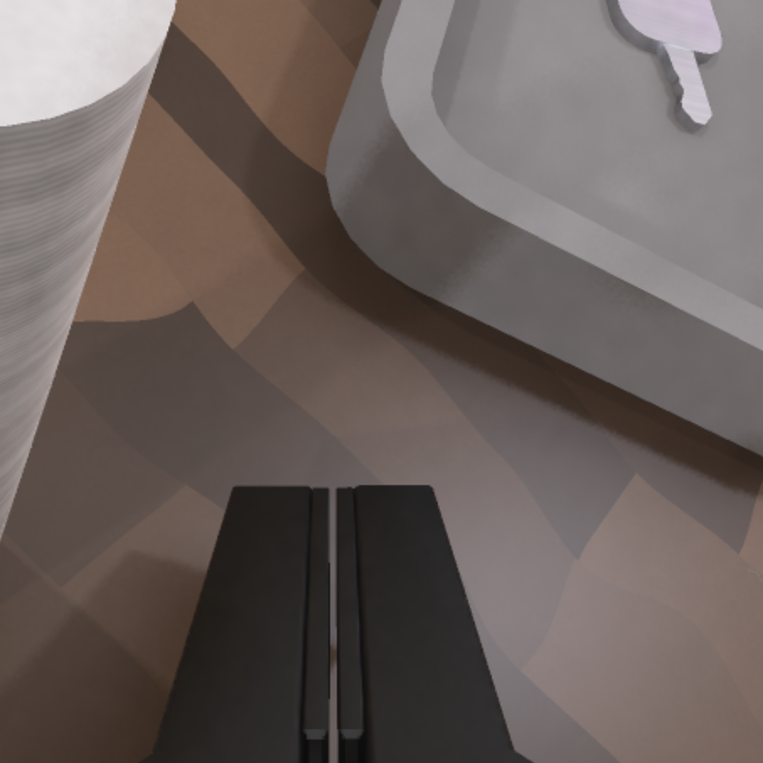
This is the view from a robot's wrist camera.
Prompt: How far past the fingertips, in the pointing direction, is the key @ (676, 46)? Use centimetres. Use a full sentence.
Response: For the fingertips to be even with the key @ (676, 46), the arm must advance 10.9 cm.

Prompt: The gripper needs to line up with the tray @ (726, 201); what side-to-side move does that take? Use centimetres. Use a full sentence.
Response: The lateral shift required before the jaws line up with the tray @ (726, 201) is 7.5 cm to the right.

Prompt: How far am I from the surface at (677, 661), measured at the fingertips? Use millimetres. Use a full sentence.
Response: The surface at (677, 661) is located 60 mm from the end effector's fingertips.

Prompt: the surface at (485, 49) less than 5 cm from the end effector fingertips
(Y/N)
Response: N

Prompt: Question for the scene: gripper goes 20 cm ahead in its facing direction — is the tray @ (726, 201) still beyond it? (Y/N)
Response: N

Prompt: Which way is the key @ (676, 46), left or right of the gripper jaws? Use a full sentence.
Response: To reach the key @ (676, 46), the hand has to go right.

